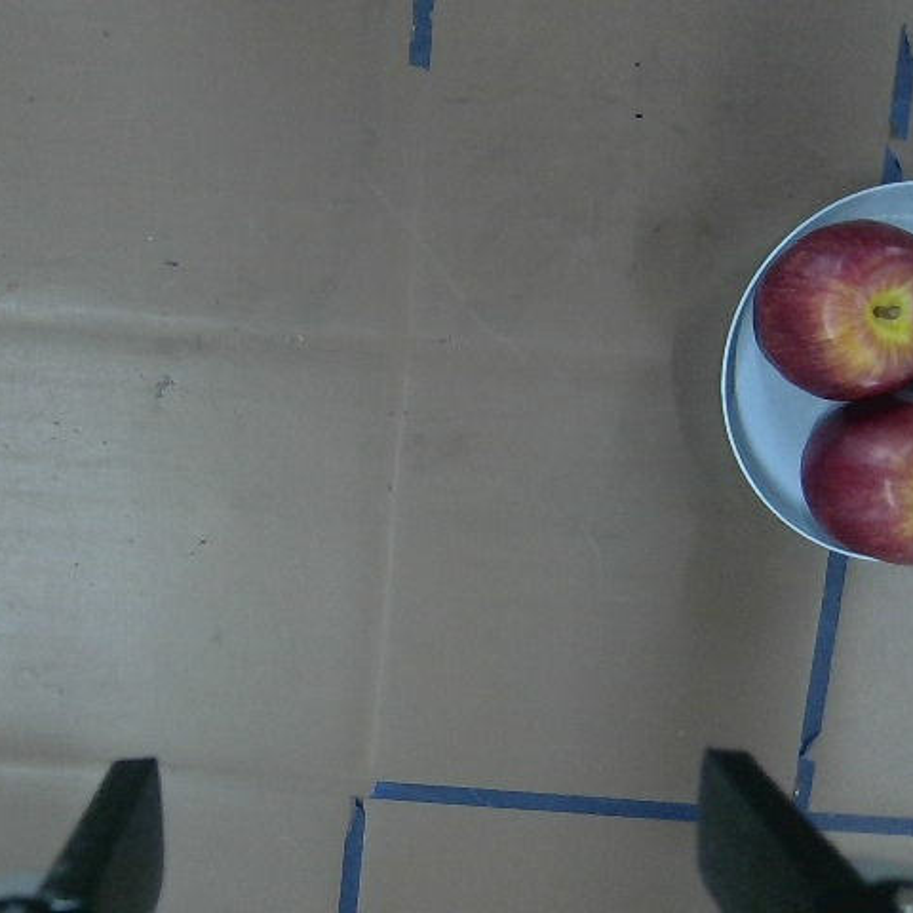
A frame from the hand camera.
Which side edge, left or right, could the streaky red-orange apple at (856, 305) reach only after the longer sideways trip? left
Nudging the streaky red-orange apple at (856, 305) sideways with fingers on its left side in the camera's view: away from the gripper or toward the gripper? away from the gripper
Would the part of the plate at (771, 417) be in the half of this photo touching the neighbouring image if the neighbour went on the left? no
